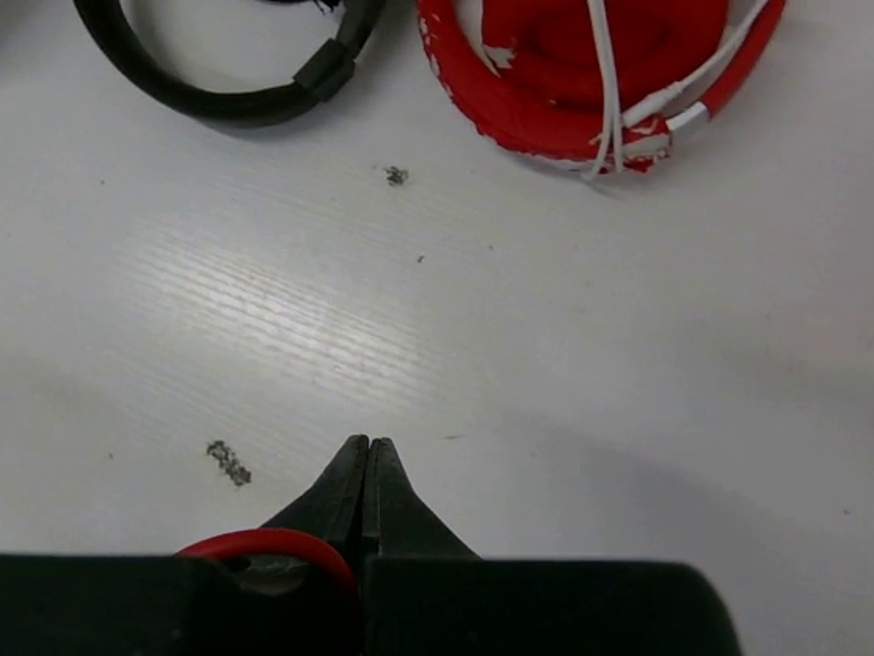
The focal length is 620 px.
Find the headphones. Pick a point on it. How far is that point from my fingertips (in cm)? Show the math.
Where the fingertips would meet: at (369, 451), depth ≈ 14.9 cm
Headphones: at (559, 63), depth ≈ 24.7 cm
Forward = object depth - fingertip depth = 24.7 - 14.9 = 9.8 cm
Right of the fingertips ≈ 7.3 cm
Down from the fingertips ≈ -14.4 cm
Straight-line distance = √(forward² + right² + down²) = √(9.8² + 7.3² + (-14.4)²) = 18.9 cm
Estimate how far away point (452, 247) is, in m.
0.30
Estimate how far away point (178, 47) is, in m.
0.32
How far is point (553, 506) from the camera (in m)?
0.29
